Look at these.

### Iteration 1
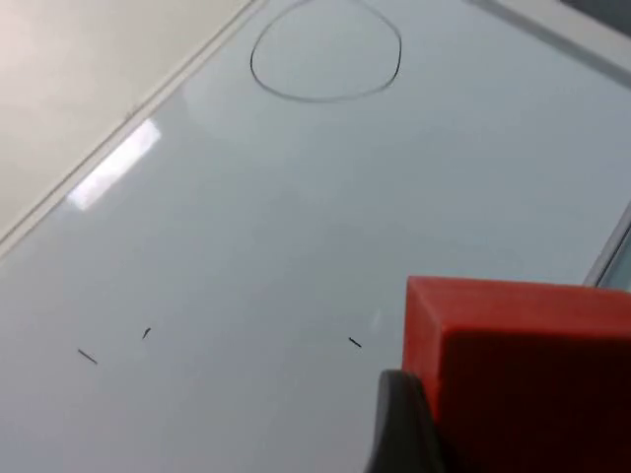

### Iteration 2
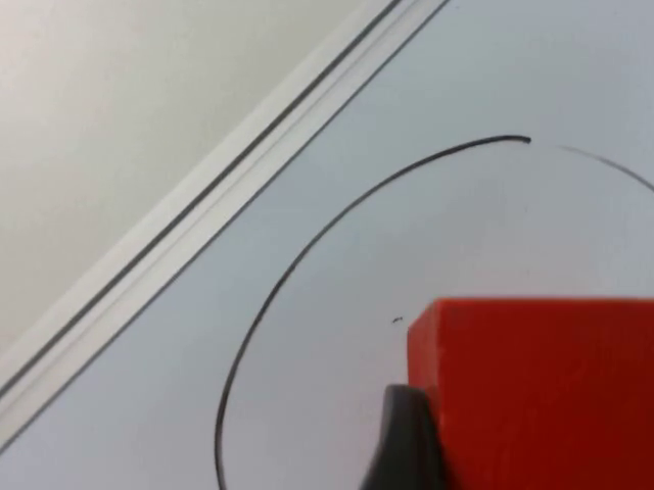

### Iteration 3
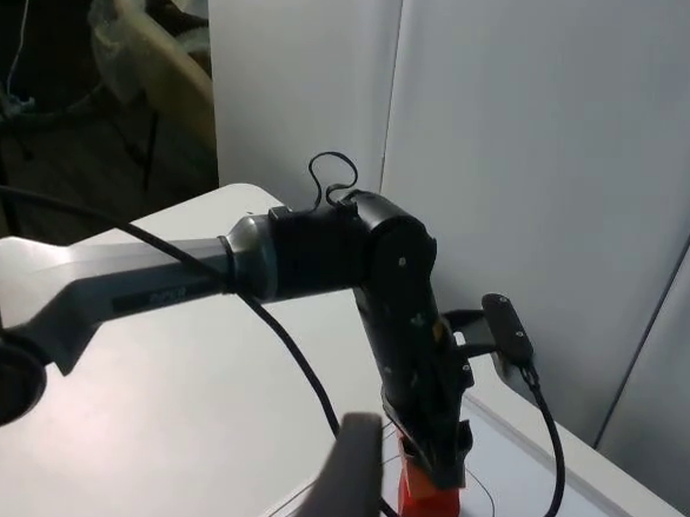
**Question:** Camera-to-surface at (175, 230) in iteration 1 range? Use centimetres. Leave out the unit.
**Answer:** 44.9

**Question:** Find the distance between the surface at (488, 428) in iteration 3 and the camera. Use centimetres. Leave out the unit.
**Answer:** 77.2

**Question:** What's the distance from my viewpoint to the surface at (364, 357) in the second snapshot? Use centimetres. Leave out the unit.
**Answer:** 15.8

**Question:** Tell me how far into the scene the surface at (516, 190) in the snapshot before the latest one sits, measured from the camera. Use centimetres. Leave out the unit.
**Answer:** 16.7

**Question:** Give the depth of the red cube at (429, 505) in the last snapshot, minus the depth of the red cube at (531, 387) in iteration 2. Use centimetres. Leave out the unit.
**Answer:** 51.1

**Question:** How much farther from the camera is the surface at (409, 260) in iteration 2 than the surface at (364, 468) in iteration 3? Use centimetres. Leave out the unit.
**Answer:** 6.8

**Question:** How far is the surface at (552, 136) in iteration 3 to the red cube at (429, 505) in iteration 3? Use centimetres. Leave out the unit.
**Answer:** 38.1

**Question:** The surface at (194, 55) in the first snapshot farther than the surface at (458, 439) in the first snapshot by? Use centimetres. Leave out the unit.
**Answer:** 41.3

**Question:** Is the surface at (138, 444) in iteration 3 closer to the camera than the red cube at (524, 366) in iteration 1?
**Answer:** No

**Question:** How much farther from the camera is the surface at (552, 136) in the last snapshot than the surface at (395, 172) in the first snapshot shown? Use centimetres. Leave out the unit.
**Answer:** 25.8

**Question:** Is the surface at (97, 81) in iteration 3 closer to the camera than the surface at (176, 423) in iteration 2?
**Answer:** No

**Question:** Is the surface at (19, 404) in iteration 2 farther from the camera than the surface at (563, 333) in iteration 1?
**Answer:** Yes

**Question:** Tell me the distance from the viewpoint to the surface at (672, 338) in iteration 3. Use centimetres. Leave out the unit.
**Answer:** 71.3

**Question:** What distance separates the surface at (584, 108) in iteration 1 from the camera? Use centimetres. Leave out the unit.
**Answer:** 49.5

